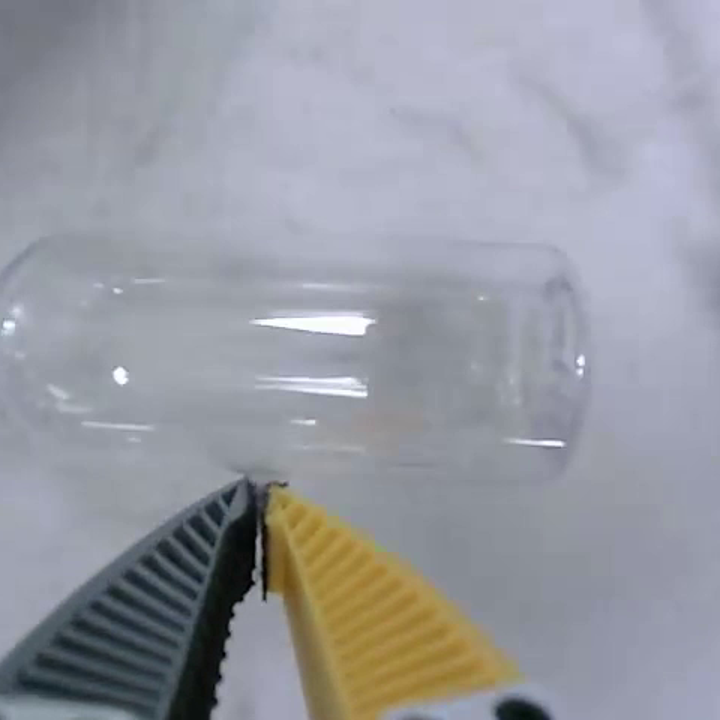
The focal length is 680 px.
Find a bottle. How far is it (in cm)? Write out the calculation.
Position in the image: (432, 359)
Edges: (230, 467), (235, 253)
Span in pixels = sqrt((235 - 230)^2 + (467 - 253)^2) = 214 px
True span ≈ 5.1 cm
Depth = focal length * true span / span in pixels = 680 * 5.1 / 214 = 16.2 cm
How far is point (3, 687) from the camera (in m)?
0.08
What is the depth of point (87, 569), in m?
0.17
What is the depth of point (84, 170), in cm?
14.6
